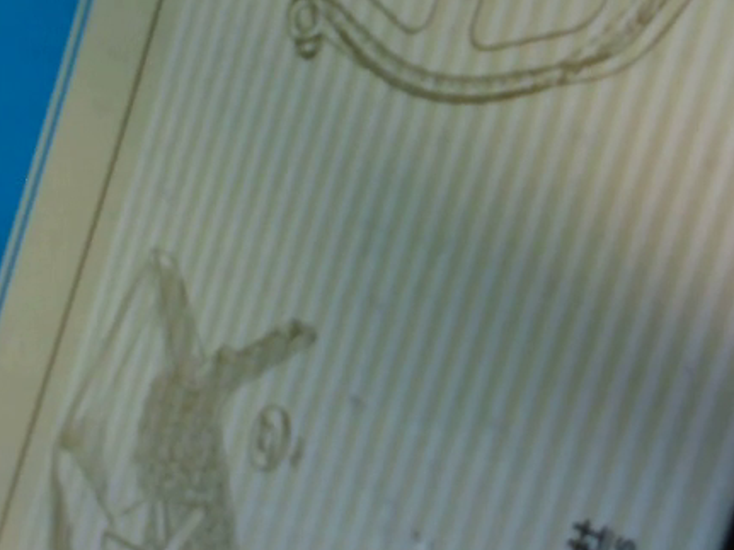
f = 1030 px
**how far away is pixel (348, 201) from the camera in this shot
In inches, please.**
5.2

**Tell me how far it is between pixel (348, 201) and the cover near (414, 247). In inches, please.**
0.4

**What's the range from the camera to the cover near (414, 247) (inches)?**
5.1

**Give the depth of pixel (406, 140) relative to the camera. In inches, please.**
5.1

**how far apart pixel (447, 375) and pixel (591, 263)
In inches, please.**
0.9

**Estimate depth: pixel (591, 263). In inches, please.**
4.7

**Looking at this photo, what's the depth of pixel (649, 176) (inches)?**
4.6

